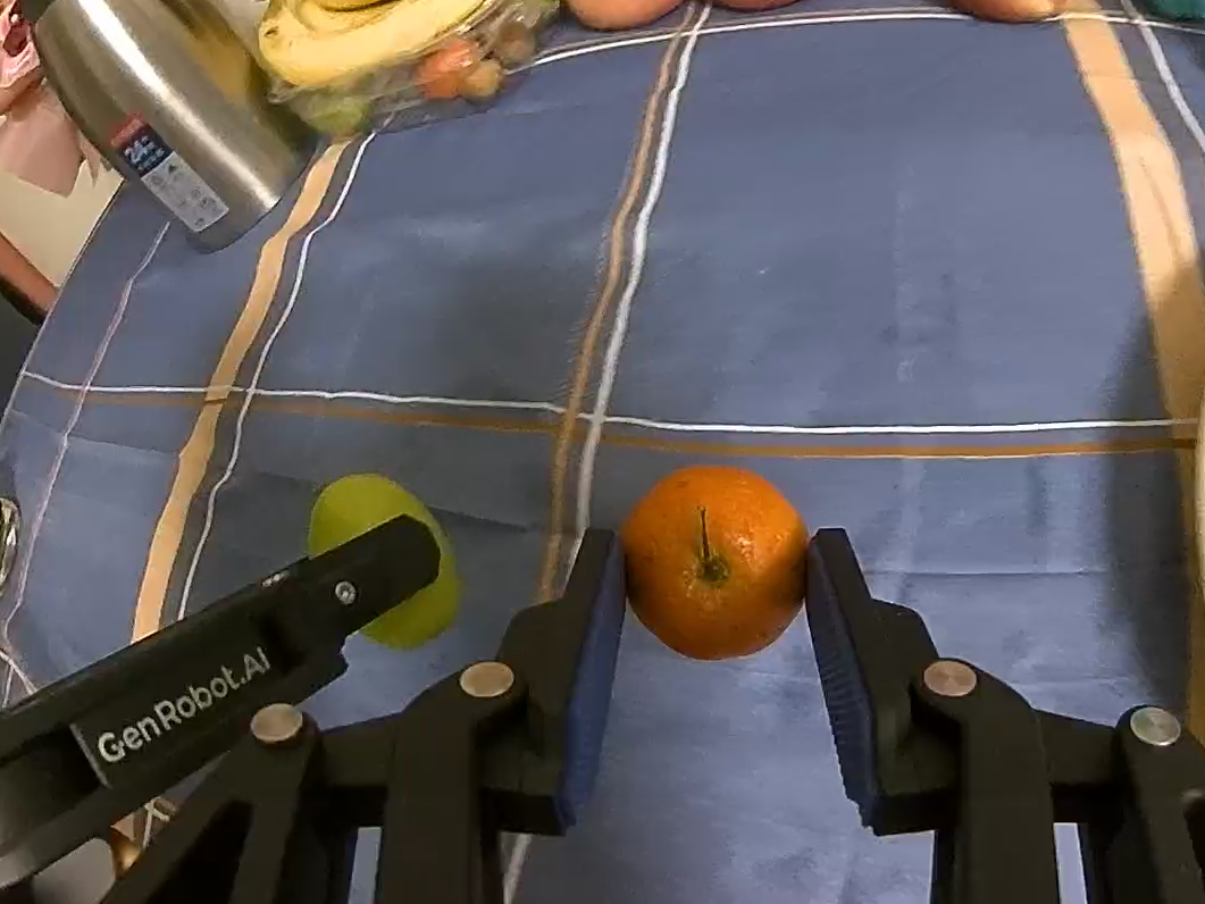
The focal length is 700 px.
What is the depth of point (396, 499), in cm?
17.5
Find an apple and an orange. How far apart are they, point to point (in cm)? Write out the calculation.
Apple: pixel (354, 504), depth ≈ 16.8 cm
Orange: pixel (713, 545), depth ≈ 11.8 cm
Difference in the image plane ≈ 9.6 cm
Depth difference = 16.8 − 11.8 = 5.0 cm
Distance = √(difference in the image plane² + depth difference²) = √(9.6² + 5.0²) = 10.8 cm
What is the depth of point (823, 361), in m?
0.230
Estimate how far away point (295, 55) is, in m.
0.335
